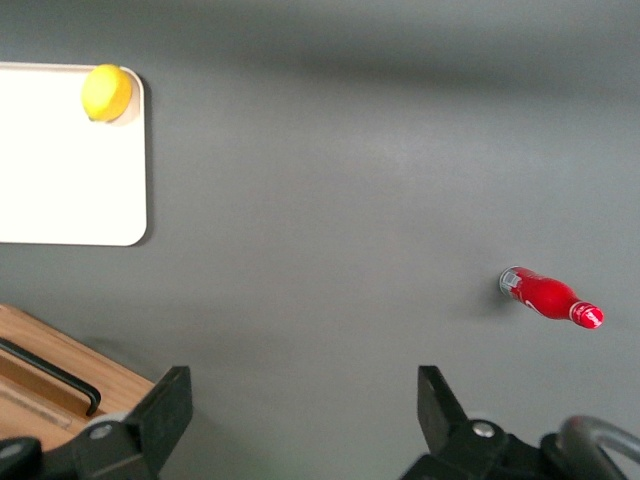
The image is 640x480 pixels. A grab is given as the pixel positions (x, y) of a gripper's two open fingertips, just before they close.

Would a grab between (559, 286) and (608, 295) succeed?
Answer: No

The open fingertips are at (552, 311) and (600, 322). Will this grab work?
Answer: Yes

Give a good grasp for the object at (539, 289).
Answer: [[570, 339], [594, 287]]

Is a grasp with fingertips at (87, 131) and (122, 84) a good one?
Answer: No

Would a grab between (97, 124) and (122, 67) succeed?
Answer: Yes

